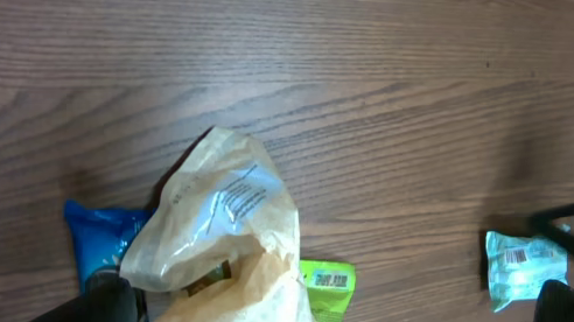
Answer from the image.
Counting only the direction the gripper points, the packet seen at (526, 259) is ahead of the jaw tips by 25.0 cm.
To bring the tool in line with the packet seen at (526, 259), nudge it right.
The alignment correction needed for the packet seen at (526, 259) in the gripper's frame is 21.3 cm to the right and 19.6 cm down.
